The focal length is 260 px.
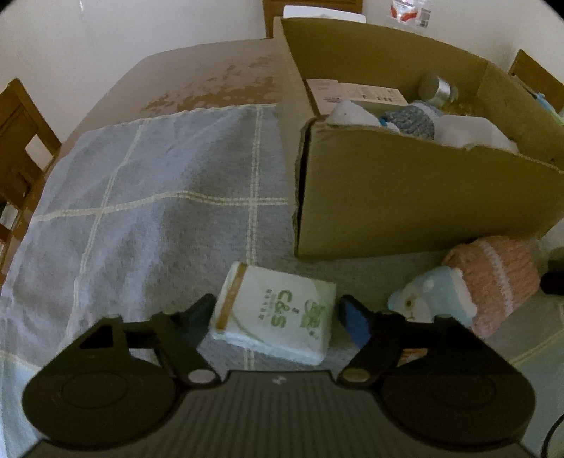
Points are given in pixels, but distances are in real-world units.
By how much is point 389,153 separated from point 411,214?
4.9 centimetres

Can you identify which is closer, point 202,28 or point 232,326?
point 232,326

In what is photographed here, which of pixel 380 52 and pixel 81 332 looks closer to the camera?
pixel 81 332

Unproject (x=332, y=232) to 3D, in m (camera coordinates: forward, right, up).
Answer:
(0.142, 0.029, 0.002)

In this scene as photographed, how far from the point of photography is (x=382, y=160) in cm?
9.5

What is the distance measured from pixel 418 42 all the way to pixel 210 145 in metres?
0.261

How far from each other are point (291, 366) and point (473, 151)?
14.4 cm

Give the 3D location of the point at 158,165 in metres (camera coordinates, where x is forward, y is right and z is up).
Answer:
(0.224, -0.115, 0.068)

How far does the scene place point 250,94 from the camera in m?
0.302

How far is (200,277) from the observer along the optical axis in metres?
0.166

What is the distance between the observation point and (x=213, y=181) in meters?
0.209

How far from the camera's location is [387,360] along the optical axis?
0.213ft

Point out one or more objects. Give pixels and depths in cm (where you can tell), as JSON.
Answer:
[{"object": "grey checked cloth", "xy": [159, 197], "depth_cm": 19.6}, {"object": "wooden chair", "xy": [18, 141]}, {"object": "cardboard box", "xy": [405, 197], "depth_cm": 11.4}, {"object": "white tissue pack", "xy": [279, 319], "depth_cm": 12.8}]

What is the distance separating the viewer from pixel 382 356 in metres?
0.067

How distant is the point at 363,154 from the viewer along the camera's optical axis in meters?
0.093

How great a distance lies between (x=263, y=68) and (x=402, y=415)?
0.434m

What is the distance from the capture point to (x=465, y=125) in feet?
0.554

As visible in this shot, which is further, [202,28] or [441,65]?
[202,28]
